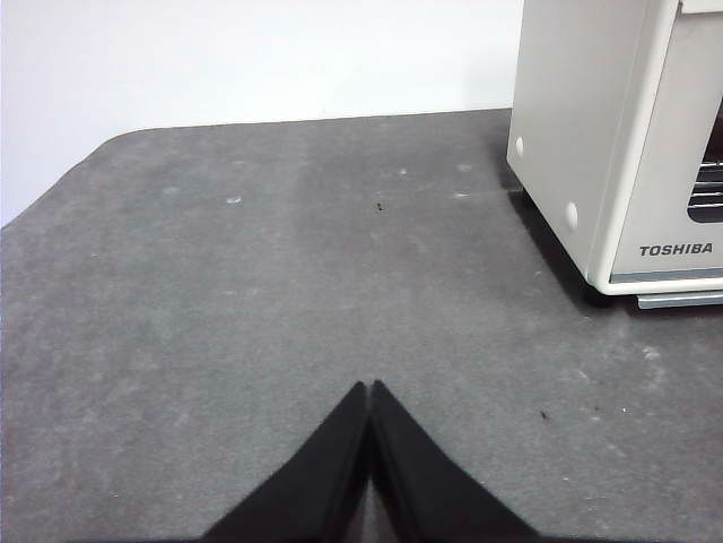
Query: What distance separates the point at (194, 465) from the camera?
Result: around 25.2 cm
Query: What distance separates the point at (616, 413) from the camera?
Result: around 26.6 cm
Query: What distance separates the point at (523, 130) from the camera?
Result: around 41.7 cm
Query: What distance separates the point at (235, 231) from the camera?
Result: around 45.4 cm
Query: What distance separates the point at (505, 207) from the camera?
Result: around 46.6 cm
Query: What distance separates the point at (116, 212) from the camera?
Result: around 49.8 cm
